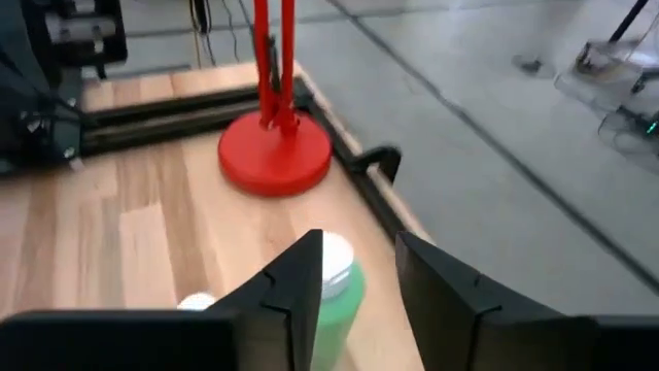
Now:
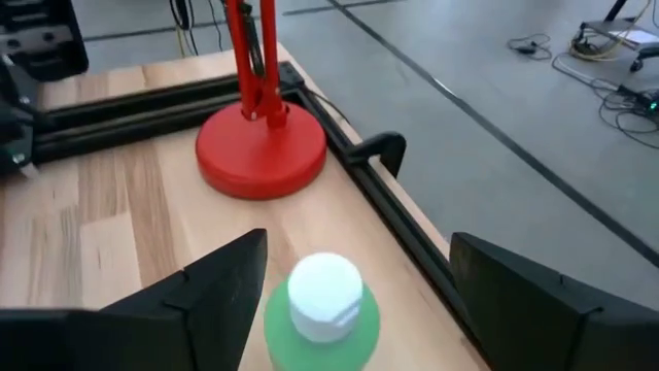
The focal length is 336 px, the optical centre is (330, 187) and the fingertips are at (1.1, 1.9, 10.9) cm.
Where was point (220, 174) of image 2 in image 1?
[239, 174]
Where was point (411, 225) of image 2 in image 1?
[400, 225]
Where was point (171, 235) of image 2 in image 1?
[195, 225]
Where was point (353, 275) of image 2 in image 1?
[347, 249]
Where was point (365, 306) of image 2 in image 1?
[353, 276]
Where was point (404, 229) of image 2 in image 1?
[393, 229]
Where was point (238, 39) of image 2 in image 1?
[261, 60]
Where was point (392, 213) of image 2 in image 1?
[385, 216]
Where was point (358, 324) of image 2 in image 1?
[349, 287]
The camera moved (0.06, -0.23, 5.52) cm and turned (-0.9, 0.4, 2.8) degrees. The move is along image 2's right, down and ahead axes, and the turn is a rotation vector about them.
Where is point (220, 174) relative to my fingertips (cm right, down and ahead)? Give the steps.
Match in image 1: (239, 174)
Lens distortion: small
Corrected for the turn = (239, 174) rotated by (0.9, -0.4, -2.8) degrees = (236, 173)
Parallax in x = 236 − 220 = 16 px
Pixels from centre = 236 − 330 = -94 px
Depth = (focal length × move right − pixels from centre × move ahead) / parallax = (336 × 0.06 − (-94) × 5.52) / 16 = (20.16 − (-518.88)) / 16 = 539.04 / 16 = 33.7 cm
Right of the camera = (x − centre x) × depth / focal length = (220 − 330) × 33.7 / 336 = -11.0 cm
Down from the camera = (y − centre y) × depth / focal length = (174 − 187) × 33.7 / 336 = -1.3 cm
Offset = (right, down, depth) − fingertips = (-11.0, -1.3, 33.7) − (1.1, 1.9, 10.9) = (-12.1, -3.2, 22.8) cm
If I closed now, would that point be between the fingertips? no
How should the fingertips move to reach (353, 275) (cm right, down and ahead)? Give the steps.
Match in image 1: (347, 249)
Lens distortion: small
Corrected for the turn = (347, 249) rotated by (0.9, -0.4, -2.8) degrees = (347, 243)
Parallax in y = 243 − 275 = -32 px
Pixels from centre = 243 − 187 = 56 px
Depth = (focal length × move down − pixels from centre × move ahead) / parallax = (336 × (-0.23) − 56 × 5.52) / (-32) = (-77.28 − 309.12) / (-32) = -386.4 / (-32) = 12.1 cm
Right of the camera = (x − centre x) × depth / focal length = (353 − 330) × 12.1 / 336 = 0.8 cm
Down from the camera = (y − centre y) × depth / focal length = (275 − 187) × 12.1 / 336 = 3.2 cm
Offset = (right, down, depth) − fingertips = (0.8, 3.2, 12.1) − (1.1, 1.9, 10.9) = (-0.3, 1.3, 1.2) cm
If I closed now, would that point be between the fingertips? maybe
